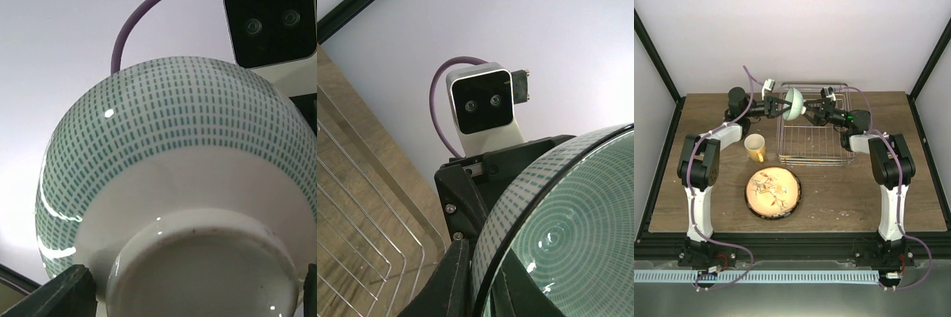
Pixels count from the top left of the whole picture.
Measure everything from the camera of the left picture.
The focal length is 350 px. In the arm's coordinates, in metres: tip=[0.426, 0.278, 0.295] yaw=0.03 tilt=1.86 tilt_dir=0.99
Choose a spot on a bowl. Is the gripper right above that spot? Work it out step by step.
Bowl: pixel (177, 142)
Spot straight below the gripper: (200, 286)
Gap right in the picture ≈ 0.030 m (as if seen from straight overhead; perspective puts the point's pixel left of the landing spot)
Gap up in the picture ≈ -0.011 m (as if seen from straight overhead; perspective puts the point's pixel above the landing spot)
Picture right, in the arm's axes = (cos(yaw), sin(yaw)) = (cos(0.03), sin(0.03)) = (1.000, 0.030)
Picture up, in the arm's axes = (-sin(yaw), cos(yaw)) = (-0.030, 1.000)
Move = gap right × picture right + gap up × picture up = 0.030 × (1.000, 0.030) + (-0.011) × (-0.030, 1.000) = (0.030, -0.010) m
New position = tip + move = (0.426, 0.278) + (0.030, -0.010) = (0.456, 0.268) m
Distance to move = √(0.030² + (-0.010)²) = 0.032 m
Lined up (within 0.02 m)? 0.032 ≥ 0.02, so no
